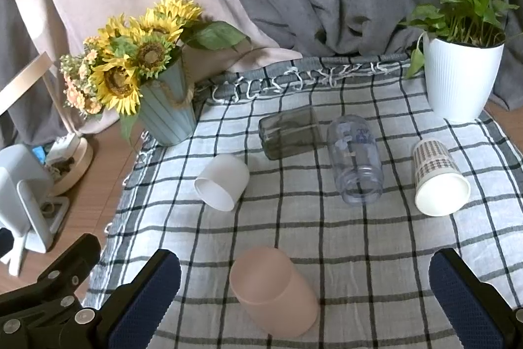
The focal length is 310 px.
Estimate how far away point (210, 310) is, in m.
0.33
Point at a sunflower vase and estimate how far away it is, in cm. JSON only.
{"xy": [164, 110], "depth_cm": 51.2}
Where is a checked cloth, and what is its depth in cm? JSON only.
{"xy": [349, 259], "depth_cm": 35.6}
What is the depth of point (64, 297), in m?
0.10
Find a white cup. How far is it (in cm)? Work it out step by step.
Pixel: (221, 180)
Endpoints: (203, 170), (243, 192)
Size in pixels = √((243 - 203)² + (192 - 170)²) = 46 px
True size ≈ 6.5 cm
Distance = focal length · true size / size in pixels = 310 · 6.5 / 46 = 43.8 cm
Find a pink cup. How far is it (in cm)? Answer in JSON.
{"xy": [274, 291], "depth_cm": 23.8}
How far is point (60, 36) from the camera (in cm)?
54.6
